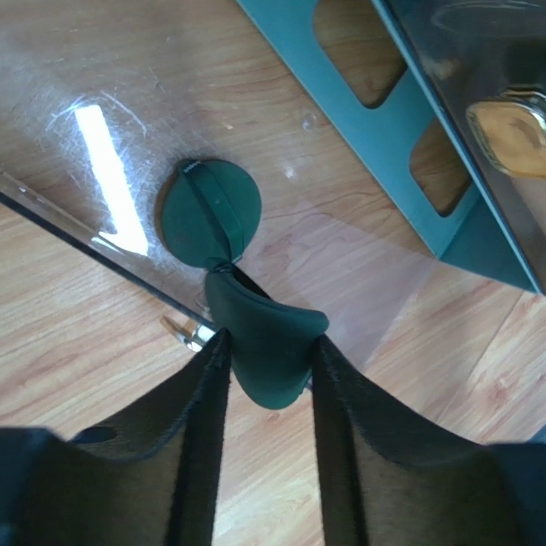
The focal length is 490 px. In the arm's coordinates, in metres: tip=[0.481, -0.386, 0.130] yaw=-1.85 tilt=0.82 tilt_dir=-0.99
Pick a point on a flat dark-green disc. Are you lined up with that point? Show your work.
Flat dark-green disc: at (266, 366)
Spot straight below the gripper: (140, 263)
Gap right in the image ~ -0.010 m (as if seen from straight overhead; perspective puts the point's pixel right of the landing spot)
Gap up in the image ~ -0.001 m
Image right, in the arm's axes = (cos(yaw), sin(yaw)) = (cos(-1.85), sin(-1.85)) = (-0.276, -0.961)
Image up, in the arm's axes = (-sin(yaw), cos(yaw)) = (0.961, -0.276)
Move = gap right * image right + gap up * image up = -0.010 * (-0.276, -0.961) + (-0.001) * (0.961, -0.276) = (0.002, 0.010) m
Target = tip + move = (0.481, -0.386) + (0.002, 0.010) = (0.483, -0.376) m
Length of the move = sqrt(0.002**2 + 0.010**2) = 0.010 m
Lined up (within 0.02 m)? 0.010 < 0.02, so yes
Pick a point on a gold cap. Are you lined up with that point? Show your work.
Gold cap: at (538, 171)
Spot straight below the gripper: (140, 263)
Gap right in the image ~ 0.099 m
Gap up in the image ~ 0.048 m
Image right, in the arm's axes = (cos(yaw), sin(yaw)) = (cos(-1.85), sin(-1.85)) = (-0.276, -0.961)
Image up, in the arm's axes = (-sin(yaw), cos(yaw)) = (0.961, -0.276)
Move = gap right * image right + gap up * image up = 0.099 * (-0.276, -0.961) + 0.048 * (0.961, -0.276) = (0.019, -0.108) m
Target = tip + move = (0.481, -0.386) + (0.019, -0.108) = (0.500, -0.494) m
Length of the move = sqrt(0.019**2 + (-0.108)**2) = 0.110 m
Lined up (within 0.02 m)? 0.110 >= 0.02, so no
